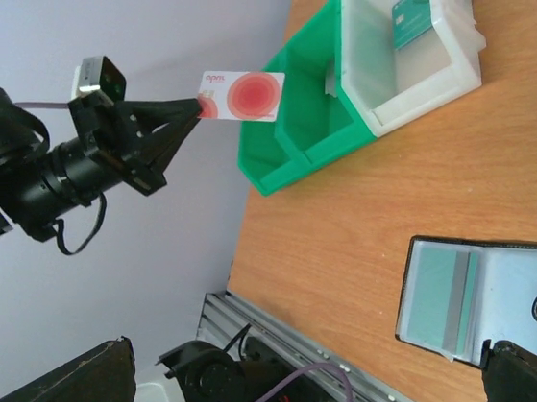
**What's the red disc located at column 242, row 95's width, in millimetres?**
Approximately 51 millimetres.

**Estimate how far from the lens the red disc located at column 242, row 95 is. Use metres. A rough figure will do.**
Approximately 0.37 metres.

